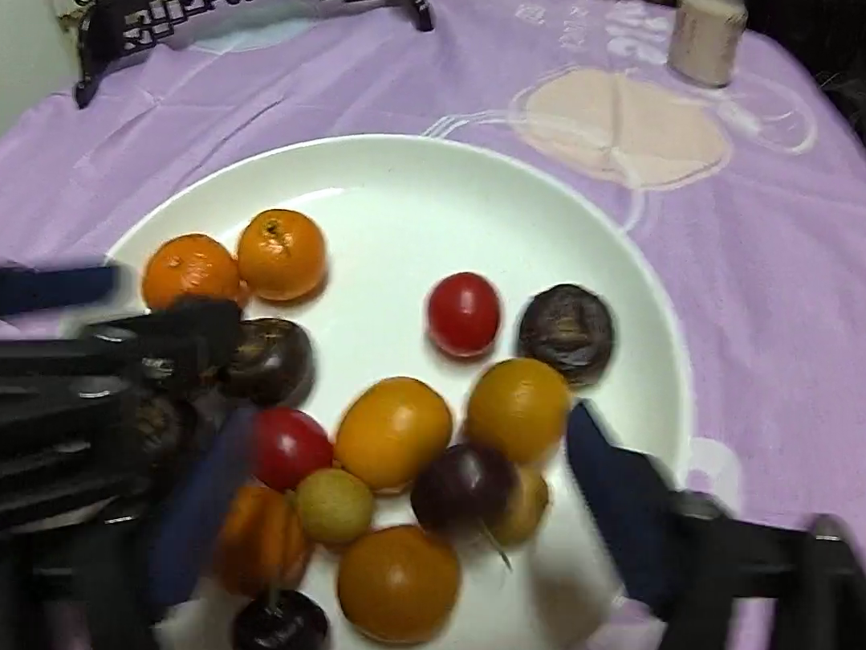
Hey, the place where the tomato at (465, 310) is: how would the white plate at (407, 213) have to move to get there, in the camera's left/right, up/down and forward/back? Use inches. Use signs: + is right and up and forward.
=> [0.9, -1.8, -2.6]
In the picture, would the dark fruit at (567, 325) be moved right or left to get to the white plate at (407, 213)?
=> left
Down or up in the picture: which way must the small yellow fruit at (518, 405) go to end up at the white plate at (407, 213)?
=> up
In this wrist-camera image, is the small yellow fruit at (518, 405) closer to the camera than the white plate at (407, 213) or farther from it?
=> closer
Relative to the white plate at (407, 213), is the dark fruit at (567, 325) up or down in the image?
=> down
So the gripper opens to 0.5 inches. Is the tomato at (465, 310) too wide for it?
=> yes
